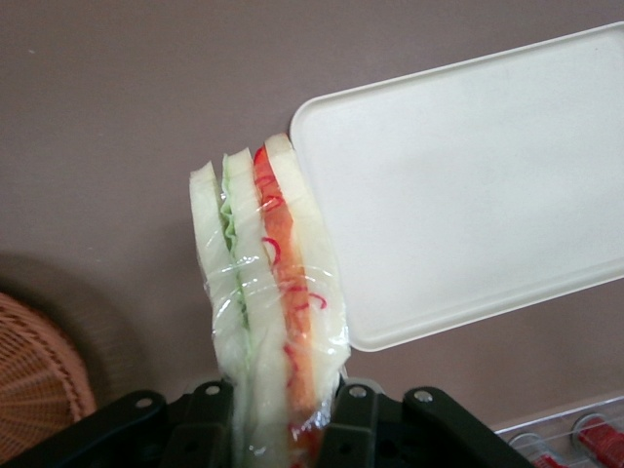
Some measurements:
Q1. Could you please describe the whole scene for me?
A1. A black gripper is holding a sandwich in clear plastic wrap above a plain greyish-brown surface. A flat, off-white tray with rounded corners lies to the right, and part of a woven basket shows at the left edge. In the bottom right corner, a clear container holding some red items is partly in view.

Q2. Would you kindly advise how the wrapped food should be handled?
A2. Grip it gently so that the soft bread and filling aren't squashed.

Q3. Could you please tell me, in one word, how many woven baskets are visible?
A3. One

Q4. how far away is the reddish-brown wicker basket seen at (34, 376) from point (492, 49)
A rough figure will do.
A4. 56 cm

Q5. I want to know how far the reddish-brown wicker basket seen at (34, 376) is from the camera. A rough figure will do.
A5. 36 cm

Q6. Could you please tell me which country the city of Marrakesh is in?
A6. Morocco

